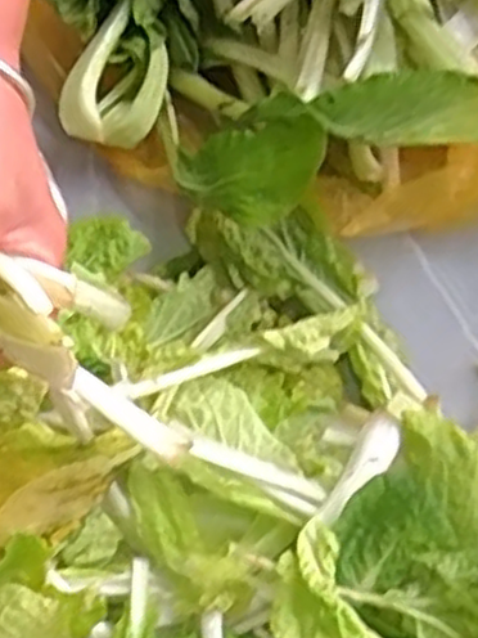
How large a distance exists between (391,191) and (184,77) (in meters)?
0.152

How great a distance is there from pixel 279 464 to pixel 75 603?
0.452 feet

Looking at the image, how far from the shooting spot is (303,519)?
1.656ft

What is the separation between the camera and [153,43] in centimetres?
59.5

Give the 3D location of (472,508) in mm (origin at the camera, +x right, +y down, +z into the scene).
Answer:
(125, 104, 503)

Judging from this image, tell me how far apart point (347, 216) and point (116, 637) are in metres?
0.298

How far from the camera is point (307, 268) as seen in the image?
58.0cm

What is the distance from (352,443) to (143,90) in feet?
0.859

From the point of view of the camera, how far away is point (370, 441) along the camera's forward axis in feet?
1.710

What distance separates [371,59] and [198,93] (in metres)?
0.110

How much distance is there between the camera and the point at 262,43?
23.59 inches

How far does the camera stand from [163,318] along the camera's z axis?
560mm

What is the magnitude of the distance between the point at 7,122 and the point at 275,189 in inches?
8.90

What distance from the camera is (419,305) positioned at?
62.2 centimetres

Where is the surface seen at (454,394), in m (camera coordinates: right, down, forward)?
(0.136, 0.050, 0.602)

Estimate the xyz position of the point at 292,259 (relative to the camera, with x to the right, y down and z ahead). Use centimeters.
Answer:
(3.2, -3.6, 57.9)

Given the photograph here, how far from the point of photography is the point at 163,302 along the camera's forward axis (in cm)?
56.1

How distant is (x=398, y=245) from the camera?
627mm
